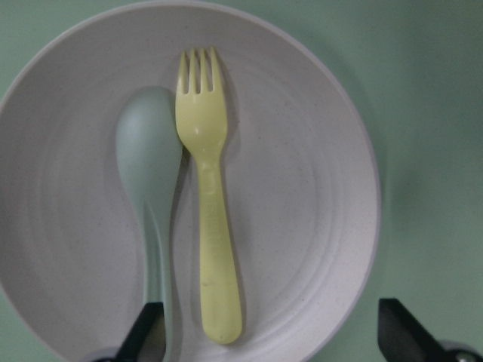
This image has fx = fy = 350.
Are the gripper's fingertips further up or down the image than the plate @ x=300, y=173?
The gripper's fingertips are further down in the image.
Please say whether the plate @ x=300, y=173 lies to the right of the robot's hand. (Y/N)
Y
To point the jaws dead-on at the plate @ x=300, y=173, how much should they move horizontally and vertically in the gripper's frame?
The gripper should go 18 millimetres to the right and 60 millimetres up.
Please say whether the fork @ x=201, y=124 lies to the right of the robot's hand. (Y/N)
N
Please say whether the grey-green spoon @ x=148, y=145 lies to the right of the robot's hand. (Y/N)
N
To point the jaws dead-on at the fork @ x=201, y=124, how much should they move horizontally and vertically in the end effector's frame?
To center the fork @ x=201, y=124 on the tool axis, the gripper moves 32 millimetres to the left and 85 millimetres up.
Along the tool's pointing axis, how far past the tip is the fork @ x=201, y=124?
I'd say 21 millimetres.
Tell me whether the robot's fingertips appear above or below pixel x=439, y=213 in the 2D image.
In the 2D image, the robot's fingertips are below pixel x=439, y=213.
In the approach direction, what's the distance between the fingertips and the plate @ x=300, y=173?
33 millimetres in the pointing direction.
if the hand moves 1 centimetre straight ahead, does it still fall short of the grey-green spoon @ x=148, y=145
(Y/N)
Y
